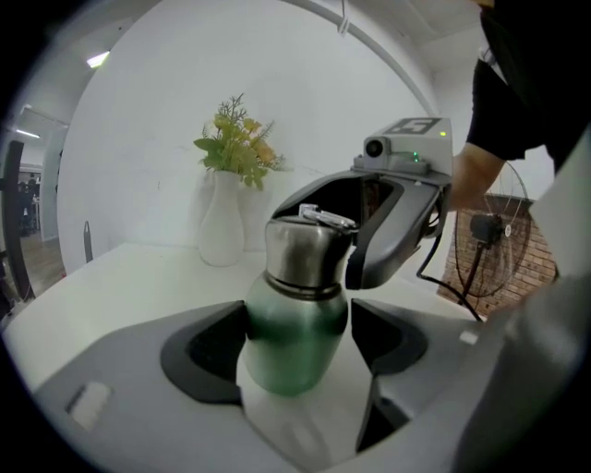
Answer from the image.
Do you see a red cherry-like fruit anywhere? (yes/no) No.
